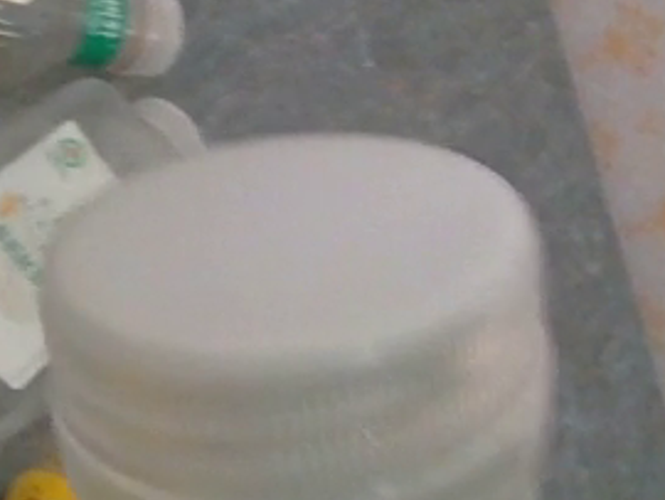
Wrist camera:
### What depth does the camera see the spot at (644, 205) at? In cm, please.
73.1 cm

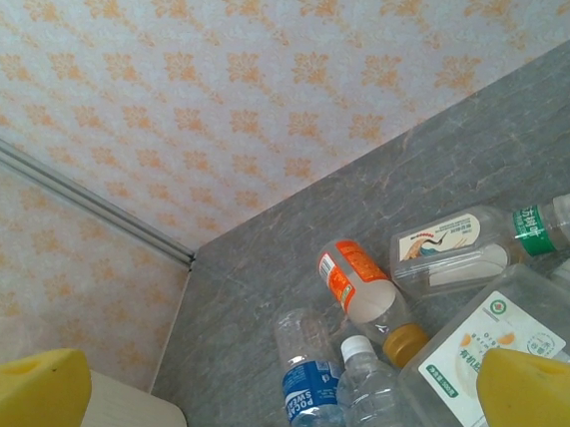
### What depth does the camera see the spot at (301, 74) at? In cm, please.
54.0 cm

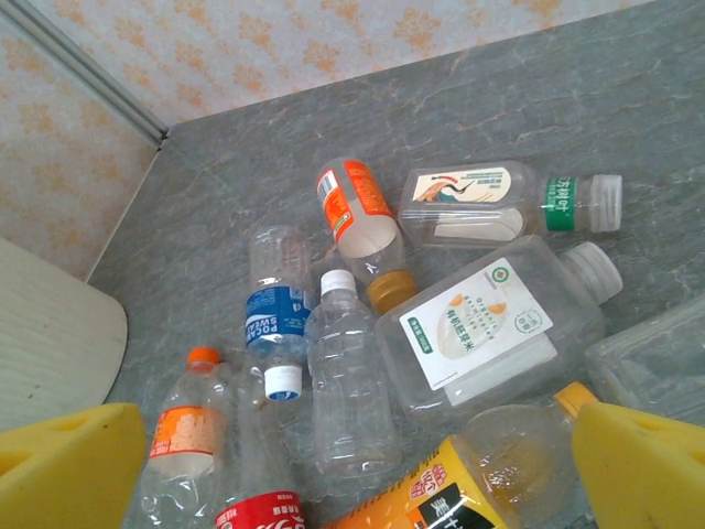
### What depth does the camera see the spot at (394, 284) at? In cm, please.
34.7 cm

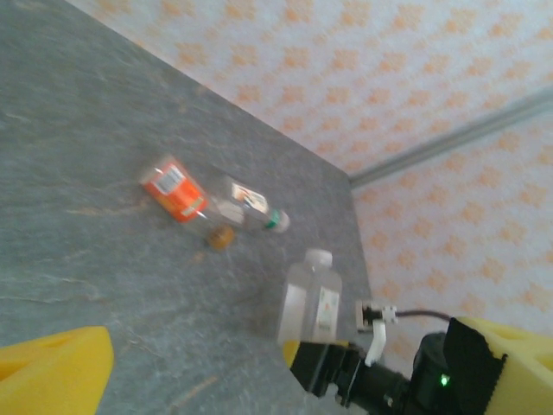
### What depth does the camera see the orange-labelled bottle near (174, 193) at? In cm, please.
44.8 cm

